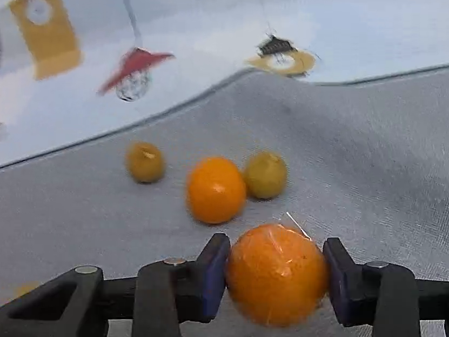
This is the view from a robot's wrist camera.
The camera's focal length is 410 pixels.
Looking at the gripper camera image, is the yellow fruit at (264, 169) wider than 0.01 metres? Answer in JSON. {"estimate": true}
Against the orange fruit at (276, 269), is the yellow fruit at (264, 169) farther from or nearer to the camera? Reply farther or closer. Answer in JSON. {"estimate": "farther"}
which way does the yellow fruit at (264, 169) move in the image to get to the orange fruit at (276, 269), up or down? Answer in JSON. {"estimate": "down"}
